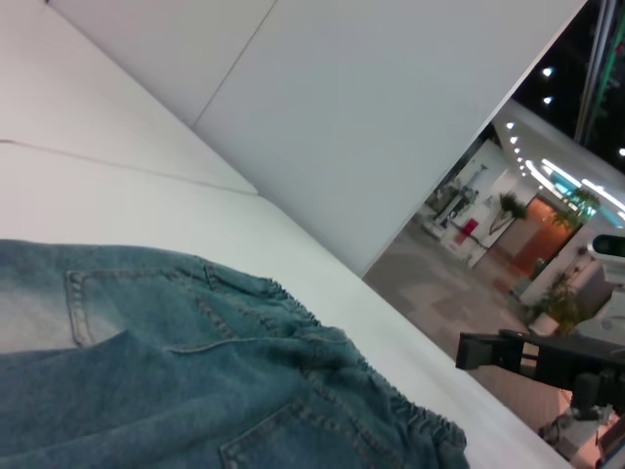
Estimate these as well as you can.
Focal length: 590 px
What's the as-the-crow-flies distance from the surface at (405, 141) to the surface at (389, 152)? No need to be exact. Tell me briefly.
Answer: It comes to 3 cm.
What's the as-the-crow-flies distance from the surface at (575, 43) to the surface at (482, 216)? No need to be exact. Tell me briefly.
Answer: It comes to 188 cm.
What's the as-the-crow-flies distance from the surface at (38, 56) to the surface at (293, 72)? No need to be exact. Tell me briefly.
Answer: It comes to 37 cm.
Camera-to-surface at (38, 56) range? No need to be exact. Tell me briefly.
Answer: I'd estimate 79 cm.
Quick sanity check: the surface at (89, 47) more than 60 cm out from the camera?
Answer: Yes.
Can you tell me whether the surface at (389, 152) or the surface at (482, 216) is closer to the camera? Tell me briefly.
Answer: The surface at (389, 152) sits closer.
